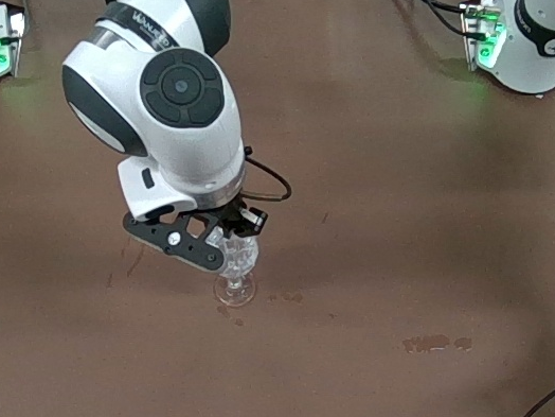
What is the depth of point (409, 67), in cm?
130.6
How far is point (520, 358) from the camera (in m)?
1.105
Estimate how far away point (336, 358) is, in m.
1.105
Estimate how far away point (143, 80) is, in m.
0.562
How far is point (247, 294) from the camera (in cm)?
114.6
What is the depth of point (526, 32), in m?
1.181
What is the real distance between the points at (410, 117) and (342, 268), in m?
0.328
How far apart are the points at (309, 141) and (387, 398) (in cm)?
47.8
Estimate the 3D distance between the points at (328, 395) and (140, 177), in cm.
52.0
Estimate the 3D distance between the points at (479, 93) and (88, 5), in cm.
76.8
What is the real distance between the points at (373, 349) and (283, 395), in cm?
16.2
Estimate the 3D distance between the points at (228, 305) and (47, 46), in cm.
63.9
